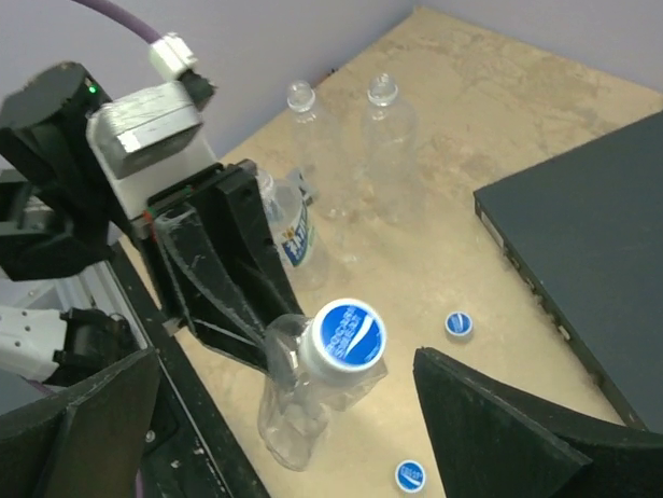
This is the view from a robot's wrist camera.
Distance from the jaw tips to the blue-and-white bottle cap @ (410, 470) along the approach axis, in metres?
0.104
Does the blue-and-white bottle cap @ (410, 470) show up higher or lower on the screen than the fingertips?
lower
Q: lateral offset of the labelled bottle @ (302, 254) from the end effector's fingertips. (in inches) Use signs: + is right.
+0.7
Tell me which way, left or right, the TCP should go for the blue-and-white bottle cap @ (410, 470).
right
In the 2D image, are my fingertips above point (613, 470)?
yes
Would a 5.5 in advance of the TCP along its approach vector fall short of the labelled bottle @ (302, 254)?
yes
